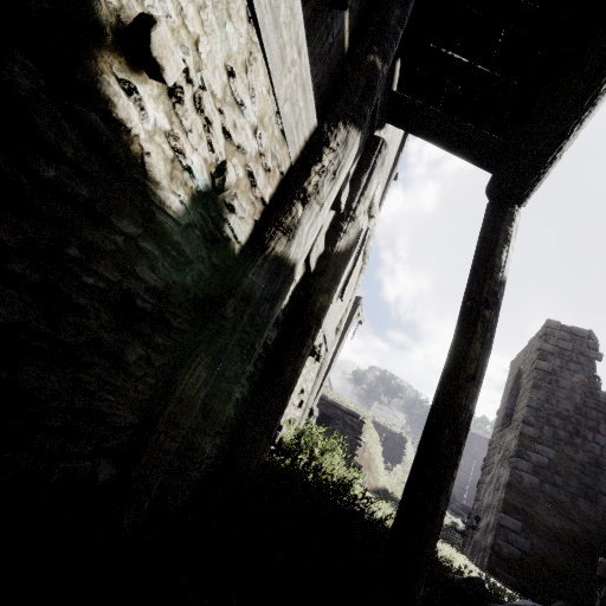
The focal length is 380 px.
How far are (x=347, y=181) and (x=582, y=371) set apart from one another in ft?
53.2

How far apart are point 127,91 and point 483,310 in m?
4.11

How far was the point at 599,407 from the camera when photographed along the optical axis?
1490cm

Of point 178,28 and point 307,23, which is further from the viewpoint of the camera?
point 307,23

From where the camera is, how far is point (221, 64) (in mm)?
1724

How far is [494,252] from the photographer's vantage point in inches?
180

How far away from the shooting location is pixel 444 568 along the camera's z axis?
241 inches

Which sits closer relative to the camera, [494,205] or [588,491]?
[494,205]

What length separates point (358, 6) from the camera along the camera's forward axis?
302 centimetres

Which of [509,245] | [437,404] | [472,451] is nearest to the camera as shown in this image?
[437,404]

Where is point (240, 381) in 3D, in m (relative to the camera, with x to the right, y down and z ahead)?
(-0.43, 0.54, 2.61)

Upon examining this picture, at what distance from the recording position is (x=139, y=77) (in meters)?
1.36

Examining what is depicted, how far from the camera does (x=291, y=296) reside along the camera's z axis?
171 inches

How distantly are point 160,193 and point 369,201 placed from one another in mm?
3999

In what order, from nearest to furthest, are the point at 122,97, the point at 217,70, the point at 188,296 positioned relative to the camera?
the point at 122,97 → the point at 217,70 → the point at 188,296

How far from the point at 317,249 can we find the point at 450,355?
1952 mm

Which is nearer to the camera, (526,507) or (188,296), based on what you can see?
(188,296)

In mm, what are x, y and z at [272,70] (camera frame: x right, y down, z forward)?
(-166, -1281, 2053)

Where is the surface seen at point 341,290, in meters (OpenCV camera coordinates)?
(0.80, -0.26, 7.87)

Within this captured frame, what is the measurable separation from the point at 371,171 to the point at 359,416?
51.9 ft

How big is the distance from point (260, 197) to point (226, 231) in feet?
1.31

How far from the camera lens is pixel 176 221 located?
184cm

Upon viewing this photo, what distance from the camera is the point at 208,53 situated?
1628 mm
